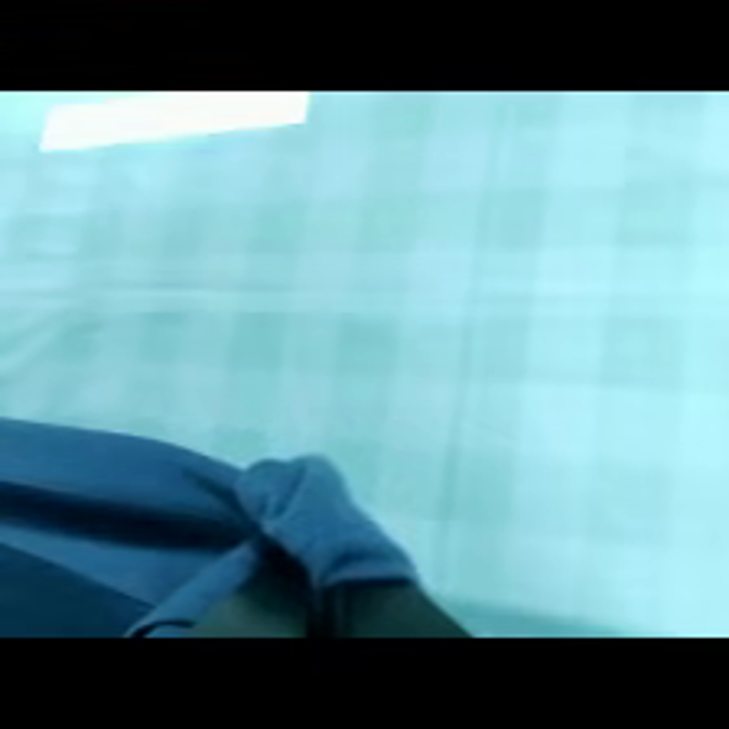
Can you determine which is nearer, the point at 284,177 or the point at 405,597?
the point at 405,597

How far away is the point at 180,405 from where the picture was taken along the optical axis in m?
0.50

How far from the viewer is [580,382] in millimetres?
400

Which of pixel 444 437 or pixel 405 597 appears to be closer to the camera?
pixel 405 597

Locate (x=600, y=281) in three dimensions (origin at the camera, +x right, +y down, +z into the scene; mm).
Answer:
(156, -68, 410)

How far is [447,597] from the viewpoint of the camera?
0.41 m

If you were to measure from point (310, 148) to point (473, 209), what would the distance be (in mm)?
126

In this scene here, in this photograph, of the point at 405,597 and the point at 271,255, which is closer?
the point at 405,597

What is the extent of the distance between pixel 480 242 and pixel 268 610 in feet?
1.15

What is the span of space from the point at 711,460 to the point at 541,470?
80mm

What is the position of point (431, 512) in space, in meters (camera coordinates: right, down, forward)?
(0.064, 0.060, 0.418)

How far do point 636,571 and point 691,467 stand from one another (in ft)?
0.19

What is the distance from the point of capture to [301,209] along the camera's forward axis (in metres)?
0.50

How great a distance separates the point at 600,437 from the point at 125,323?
334 millimetres

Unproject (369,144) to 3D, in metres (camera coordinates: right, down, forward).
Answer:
(0.035, -0.172, 0.493)

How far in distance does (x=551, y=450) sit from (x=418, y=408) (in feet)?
0.26

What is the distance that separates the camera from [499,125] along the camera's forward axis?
46.1 centimetres

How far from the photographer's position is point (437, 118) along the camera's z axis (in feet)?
1.57

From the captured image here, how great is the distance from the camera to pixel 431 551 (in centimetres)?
41.4

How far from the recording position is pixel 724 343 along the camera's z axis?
374 millimetres

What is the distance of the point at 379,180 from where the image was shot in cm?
48.6
